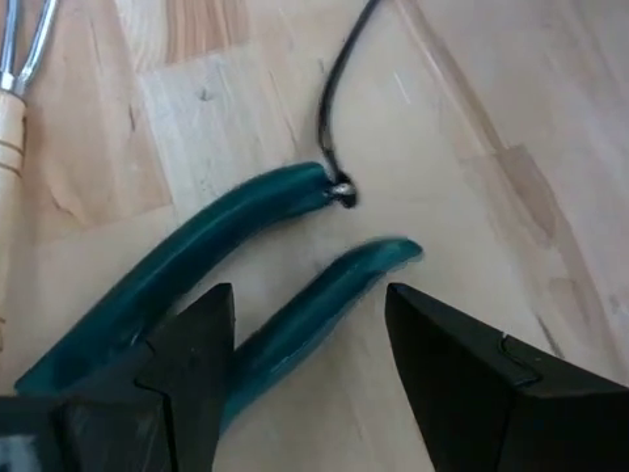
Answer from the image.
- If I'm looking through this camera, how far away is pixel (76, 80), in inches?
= 5.2
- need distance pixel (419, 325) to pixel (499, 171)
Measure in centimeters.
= 7.0
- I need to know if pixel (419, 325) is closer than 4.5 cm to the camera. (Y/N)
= N
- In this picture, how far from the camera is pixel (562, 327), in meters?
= 0.124
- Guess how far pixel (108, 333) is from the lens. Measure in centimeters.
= 10.2
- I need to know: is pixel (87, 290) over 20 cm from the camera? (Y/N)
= N
